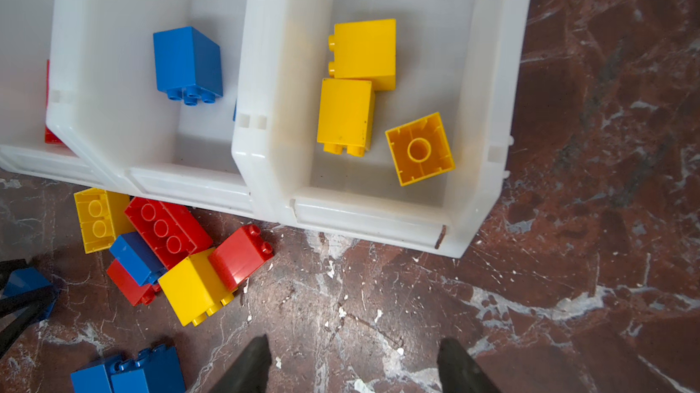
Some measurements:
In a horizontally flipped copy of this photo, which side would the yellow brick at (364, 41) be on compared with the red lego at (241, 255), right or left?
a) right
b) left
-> b)
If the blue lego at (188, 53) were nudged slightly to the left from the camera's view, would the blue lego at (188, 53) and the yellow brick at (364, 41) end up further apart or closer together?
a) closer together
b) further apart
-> b)
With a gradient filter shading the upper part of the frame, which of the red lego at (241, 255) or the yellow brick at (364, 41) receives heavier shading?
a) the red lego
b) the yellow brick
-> b)
